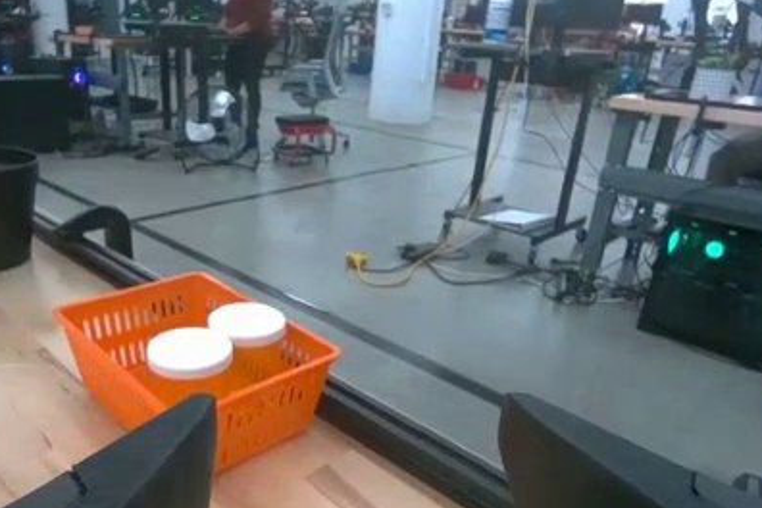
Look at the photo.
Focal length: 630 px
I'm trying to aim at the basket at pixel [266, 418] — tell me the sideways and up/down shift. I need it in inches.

Left by 1.2 inches / down by 4.8 inches

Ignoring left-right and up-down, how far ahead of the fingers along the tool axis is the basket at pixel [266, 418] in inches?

8.1 inches

